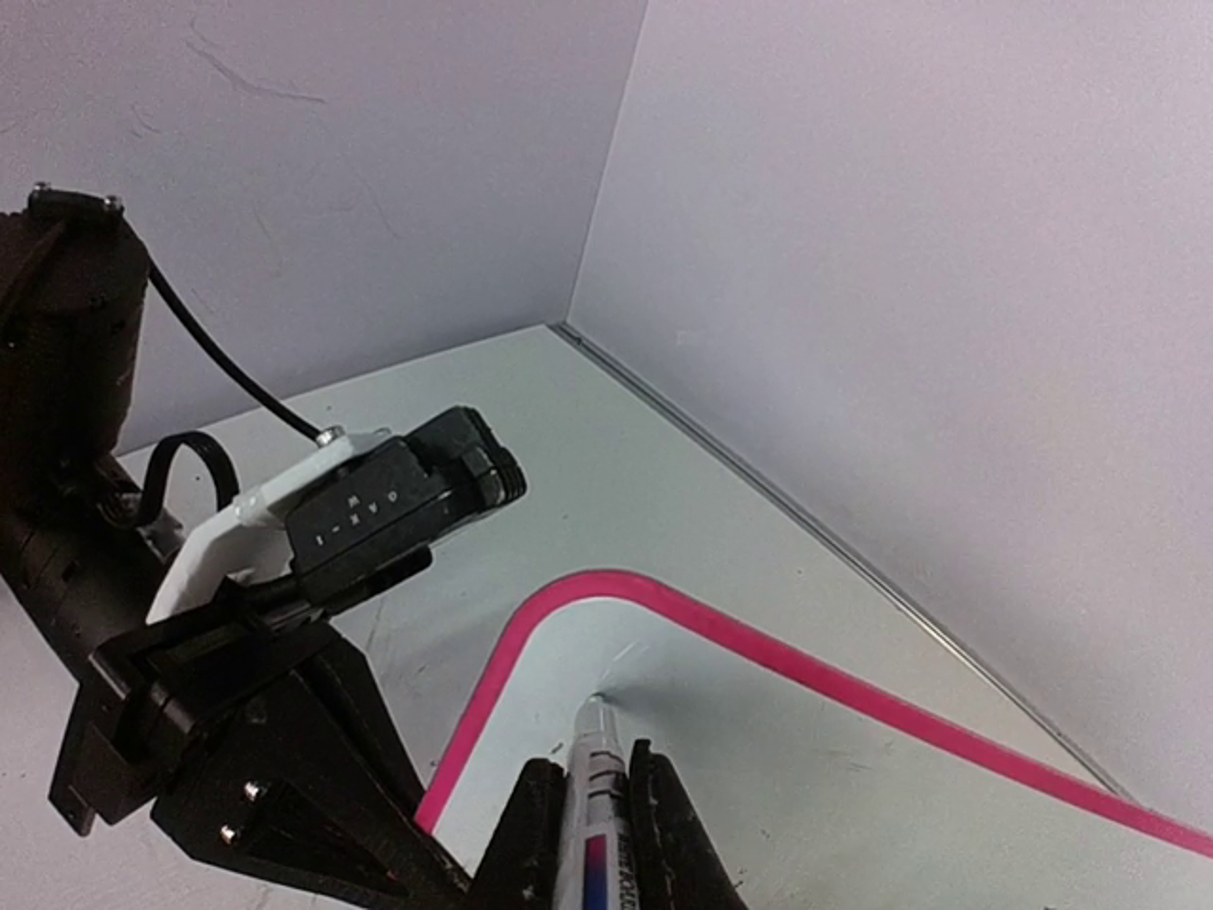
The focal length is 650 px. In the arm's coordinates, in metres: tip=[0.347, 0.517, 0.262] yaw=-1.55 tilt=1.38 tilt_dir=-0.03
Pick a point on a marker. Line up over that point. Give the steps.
Marker: pixel (596, 873)
Going straight down, the gripper lands at: (607, 783)
Gap right in the image ~ -0.007 m
Gap up in the image ~ -0.022 m
Image right, in the arm's axes = (cos(yaw), sin(yaw)) = (cos(-1.55), sin(-1.55)) = (0.021, -1.000)
Image up, in the arm's axes = (-sin(yaw), cos(yaw)) = (1.000, 0.021)
Move = gap right * image right + gap up * image up = -0.007 * (0.021, -1.000) + (-0.022) * (1.000, 0.021) = (-0.022, 0.007) m
Goal = tip + move = (0.347, 0.517) + (-0.022, 0.007) = (0.325, 0.524) m
Distance to move = sqrt((-0.022)**2 + 0.007**2) = 0.023 m
Already lined up (within 0.02 m)? 0.023 >= 0.02, so no
